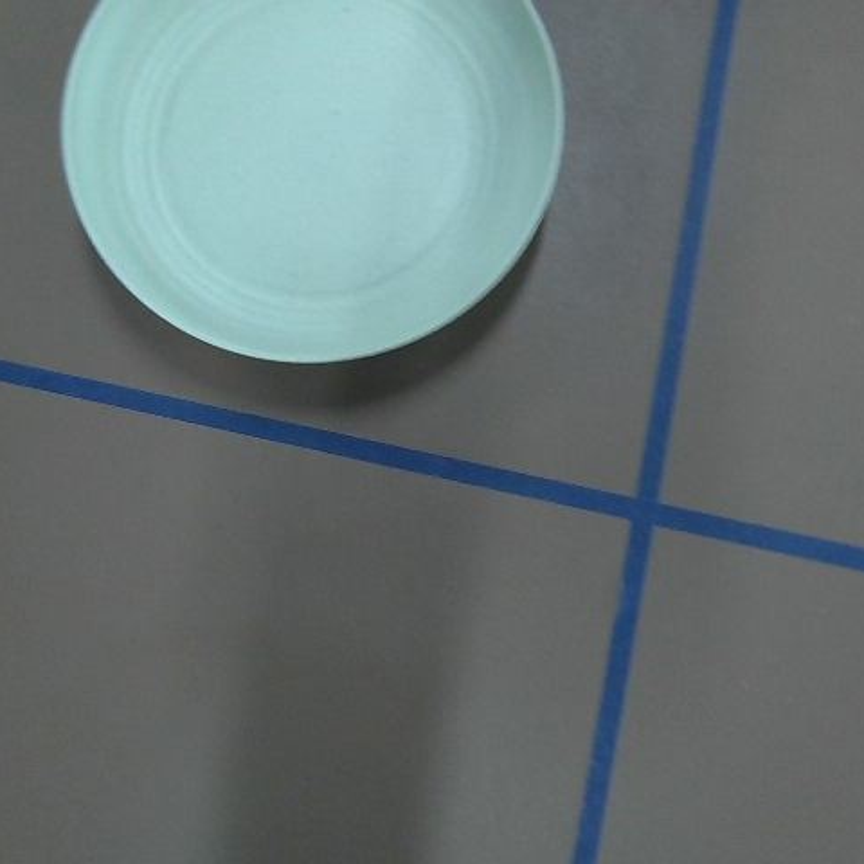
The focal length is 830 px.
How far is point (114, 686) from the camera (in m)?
0.379
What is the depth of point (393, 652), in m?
0.376
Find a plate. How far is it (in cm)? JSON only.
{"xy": [308, 179], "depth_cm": 39.4}
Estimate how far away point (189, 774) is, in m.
0.373
